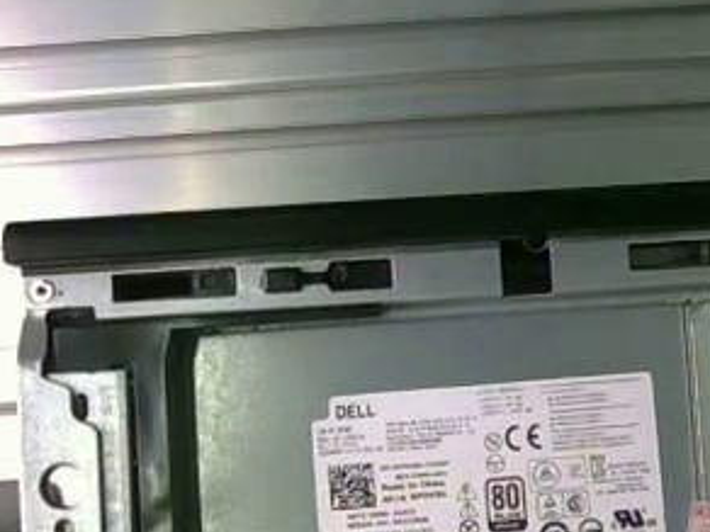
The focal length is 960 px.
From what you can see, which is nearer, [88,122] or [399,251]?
[399,251]

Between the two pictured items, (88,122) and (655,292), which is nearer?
(655,292)

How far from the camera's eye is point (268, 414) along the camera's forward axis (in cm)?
21.5

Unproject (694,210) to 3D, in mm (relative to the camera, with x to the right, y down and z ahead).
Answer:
(74, -12, 206)

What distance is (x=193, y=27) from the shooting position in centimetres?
40.0

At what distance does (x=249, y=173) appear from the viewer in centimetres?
39.0

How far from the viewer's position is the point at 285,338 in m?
0.22

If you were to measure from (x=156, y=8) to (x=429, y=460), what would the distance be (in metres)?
0.26

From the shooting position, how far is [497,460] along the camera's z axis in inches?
8.28

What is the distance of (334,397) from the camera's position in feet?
0.70

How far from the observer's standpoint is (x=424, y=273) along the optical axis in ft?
0.68

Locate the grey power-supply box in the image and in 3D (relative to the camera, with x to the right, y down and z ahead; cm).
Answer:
[458,489], at (2.3, 5.0, 21.0)

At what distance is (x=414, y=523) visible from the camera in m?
0.21

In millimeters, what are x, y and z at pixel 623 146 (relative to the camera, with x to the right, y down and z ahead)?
(107, -47, 381)

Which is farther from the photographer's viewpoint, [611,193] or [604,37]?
[604,37]

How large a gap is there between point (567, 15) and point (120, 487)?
0.896 ft

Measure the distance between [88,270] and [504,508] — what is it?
4.11 inches

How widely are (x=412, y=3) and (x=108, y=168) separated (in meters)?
0.14
